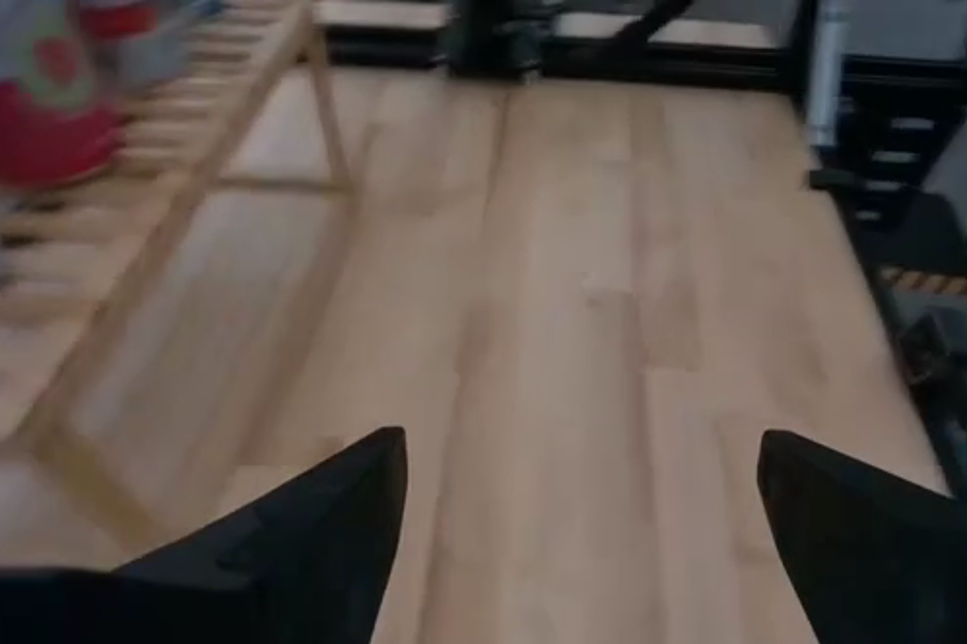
Report the horizontal and vertical correction that brings the gripper in line with the can at <0, 68>. (in m) Answer in a sentence. Answer: I'd say 0.240 m to the left and 0.080 m up.
How much further along its pointing direction must the tool tip go to reach the level of the can at <0, 68>, in m? Tell me briefly. Answer: Something like 0.196 m.
